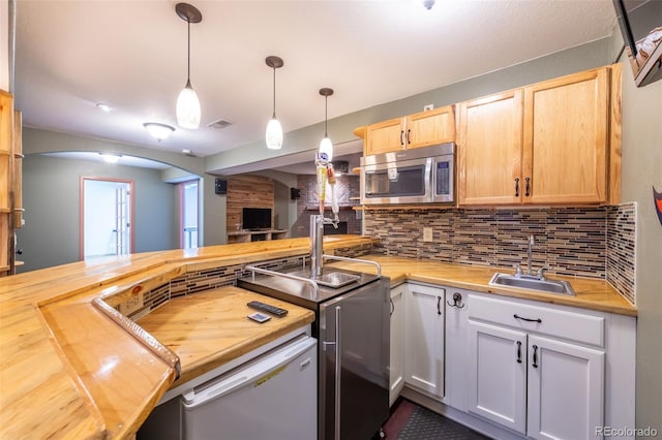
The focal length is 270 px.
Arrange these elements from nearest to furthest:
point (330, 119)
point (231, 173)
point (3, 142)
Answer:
1. point (3, 142)
2. point (330, 119)
3. point (231, 173)

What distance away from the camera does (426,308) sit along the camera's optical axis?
6.07ft

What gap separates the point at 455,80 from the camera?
2.21 meters

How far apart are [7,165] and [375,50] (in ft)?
8.15

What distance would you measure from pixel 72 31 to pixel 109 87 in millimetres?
789

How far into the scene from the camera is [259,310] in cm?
120

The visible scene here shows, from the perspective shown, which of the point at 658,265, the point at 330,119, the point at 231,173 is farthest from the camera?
the point at 231,173

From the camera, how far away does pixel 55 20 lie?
156 cm

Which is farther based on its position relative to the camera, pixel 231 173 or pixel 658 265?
pixel 231 173

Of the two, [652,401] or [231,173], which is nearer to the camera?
[652,401]

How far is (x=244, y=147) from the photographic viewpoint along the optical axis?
14.2 ft

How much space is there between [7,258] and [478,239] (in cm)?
334

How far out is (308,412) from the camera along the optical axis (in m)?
1.13

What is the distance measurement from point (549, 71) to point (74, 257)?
7506 mm

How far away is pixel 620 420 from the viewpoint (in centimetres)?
127

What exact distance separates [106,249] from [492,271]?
7.73 m

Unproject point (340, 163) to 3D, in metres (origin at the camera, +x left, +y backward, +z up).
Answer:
(-0.19, -5.20, 1.08)

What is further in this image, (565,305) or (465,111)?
(465,111)

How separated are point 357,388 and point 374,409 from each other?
0.28 meters

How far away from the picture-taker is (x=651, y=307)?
3.63ft

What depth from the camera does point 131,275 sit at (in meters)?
1.16

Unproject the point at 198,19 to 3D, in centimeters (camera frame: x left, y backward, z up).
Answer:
(75, -153, 114)

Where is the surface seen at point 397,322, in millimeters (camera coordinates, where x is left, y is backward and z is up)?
(-460, -1870, -710)
